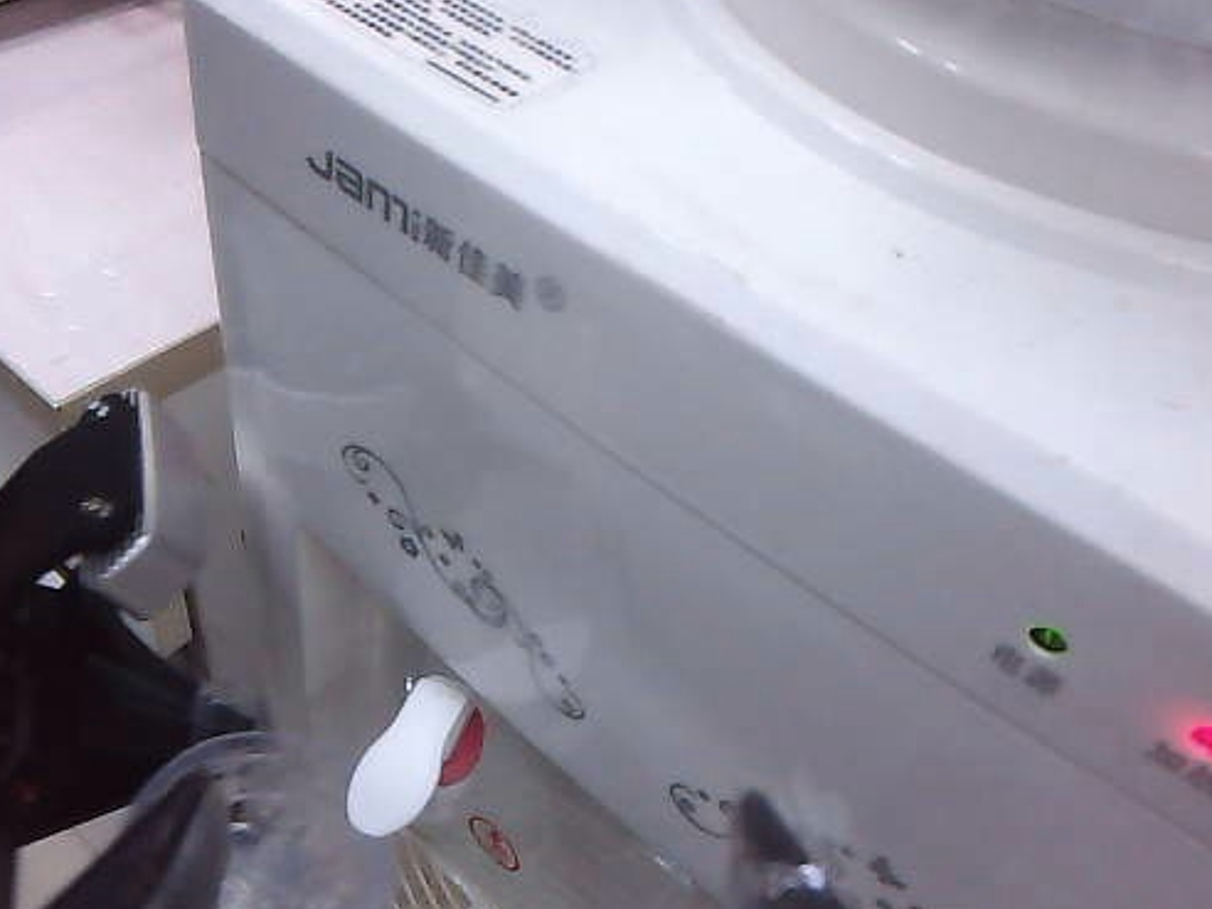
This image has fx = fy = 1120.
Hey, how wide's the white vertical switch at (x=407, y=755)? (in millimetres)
Somewhere near 18 millimetres.
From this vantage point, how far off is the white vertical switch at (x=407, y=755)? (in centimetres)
Maybe 28.3 centimetres.
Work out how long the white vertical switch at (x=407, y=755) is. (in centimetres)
I'd say 4.4 centimetres.
